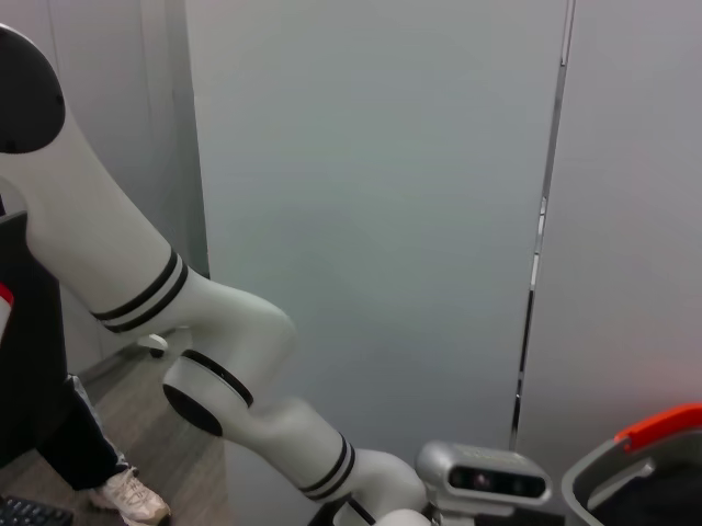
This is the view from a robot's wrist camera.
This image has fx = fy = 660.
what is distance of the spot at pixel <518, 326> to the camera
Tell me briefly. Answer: Along the camera's viewing axis, the spot at pixel <518, 326> is 77.9 centimeters out.
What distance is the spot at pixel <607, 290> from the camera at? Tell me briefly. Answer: The distance from the camera to the spot at pixel <607, 290> is 73.6 centimeters.
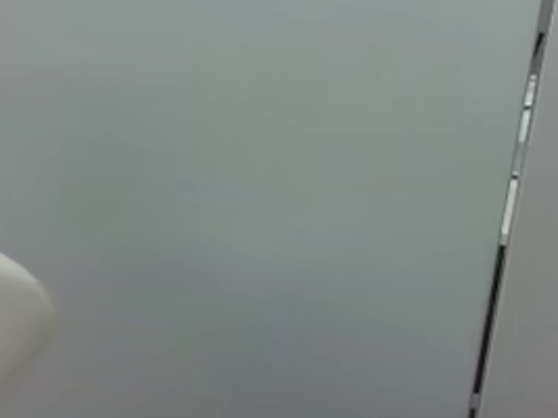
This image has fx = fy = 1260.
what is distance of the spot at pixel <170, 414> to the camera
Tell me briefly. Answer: Along the camera's viewing axis, the spot at pixel <170, 414> is 89.8 centimeters out.
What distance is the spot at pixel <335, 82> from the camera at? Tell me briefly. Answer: The distance from the camera to the spot at pixel <335, 82> is 77.2 centimeters.
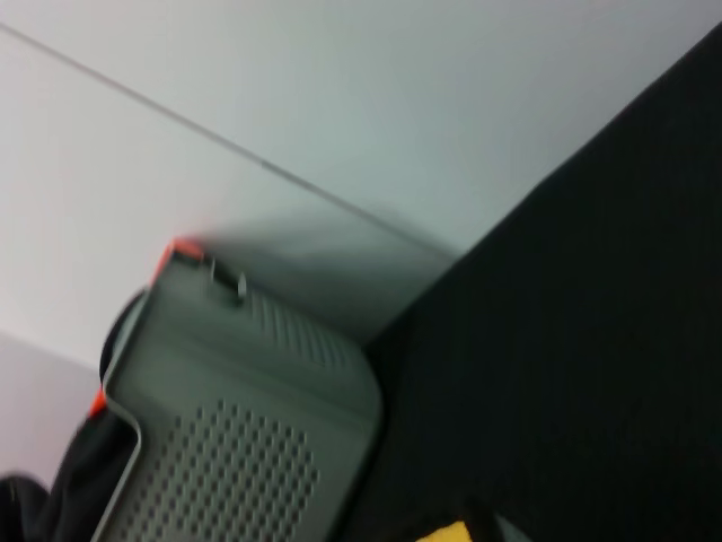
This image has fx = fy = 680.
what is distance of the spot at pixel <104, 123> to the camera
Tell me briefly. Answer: Along the camera's viewing axis, the spot at pixel <104, 123> is 57.7 centimeters out.
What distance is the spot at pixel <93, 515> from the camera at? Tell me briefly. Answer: The distance from the camera to the spot at pixel <93, 515> is 45.3 centimeters.
